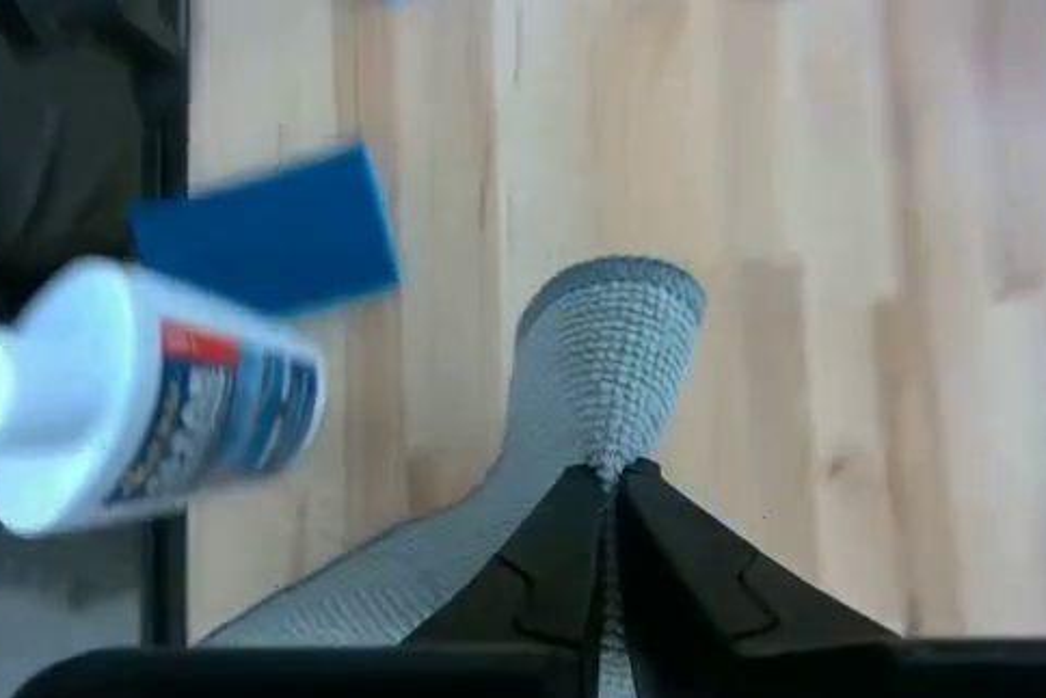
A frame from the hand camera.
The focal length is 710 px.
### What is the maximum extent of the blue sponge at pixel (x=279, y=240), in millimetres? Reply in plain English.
It's about 99 millimeters long.

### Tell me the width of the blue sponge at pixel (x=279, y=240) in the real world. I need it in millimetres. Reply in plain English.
That'd be about 62 millimeters.

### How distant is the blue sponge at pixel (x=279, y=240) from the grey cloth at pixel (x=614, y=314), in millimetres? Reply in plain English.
About 232 millimeters, straight-line.

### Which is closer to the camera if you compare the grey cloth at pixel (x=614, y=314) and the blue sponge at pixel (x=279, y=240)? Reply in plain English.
The grey cloth, by the look of it.

